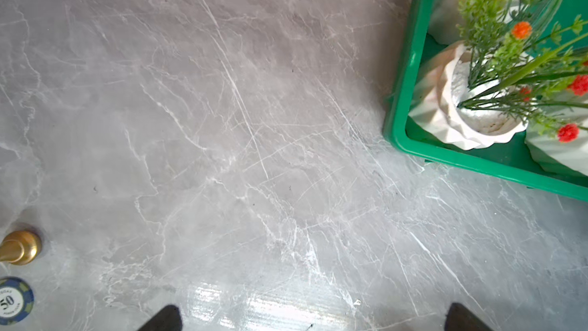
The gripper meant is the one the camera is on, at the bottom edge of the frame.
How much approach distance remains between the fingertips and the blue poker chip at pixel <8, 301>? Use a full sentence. To be level with the blue poker chip at pixel <8, 301>, the gripper must still advance 105 mm.
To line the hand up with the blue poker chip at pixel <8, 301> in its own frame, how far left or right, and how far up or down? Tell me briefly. Move the gripper 280 mm left and 126 mm down.
